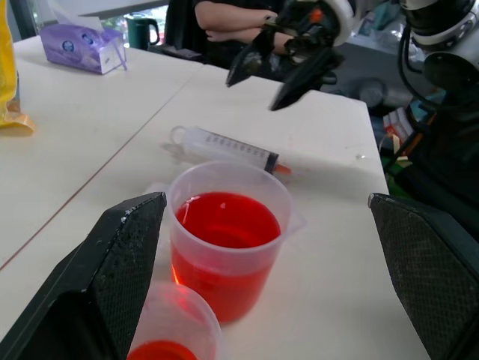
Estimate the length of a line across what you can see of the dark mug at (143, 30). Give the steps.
Real size ~ 13.4 cm
Edges: (128, 33), (158, 29)
Apparent size = sqrt((158 - 128)**2 + (33 - 29)**2) = 30 px
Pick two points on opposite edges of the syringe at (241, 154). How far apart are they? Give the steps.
Real size ~ 17.2 cm
Edges: (171, 134), (287, 167)
Apparent size = sqrt((287 - 171)**2 + (167 - 134)**2) = 121 px
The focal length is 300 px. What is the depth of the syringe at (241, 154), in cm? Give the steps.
Depth = focal length * real size / apparent size = 300 * 17.2 / 121 = 42.6 cm
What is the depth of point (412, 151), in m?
1.12
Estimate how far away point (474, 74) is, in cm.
30.6
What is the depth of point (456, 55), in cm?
29.7
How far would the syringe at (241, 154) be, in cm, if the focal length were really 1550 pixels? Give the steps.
Depth = focal length * real size / apparent size = 1550 * 17.2 / 121 = 220.3 cm
